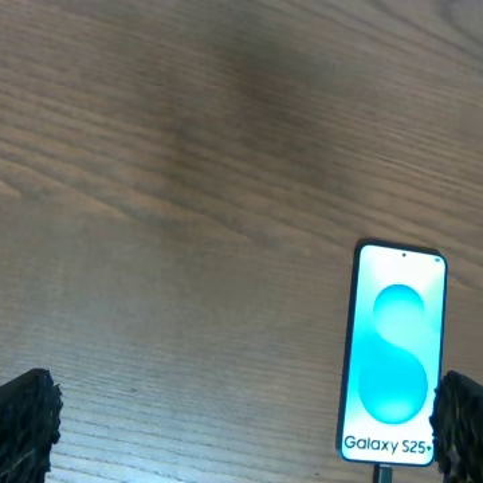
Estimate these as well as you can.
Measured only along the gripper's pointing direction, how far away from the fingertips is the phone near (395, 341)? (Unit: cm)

18.7

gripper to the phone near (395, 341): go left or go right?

right

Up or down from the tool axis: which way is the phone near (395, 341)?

down

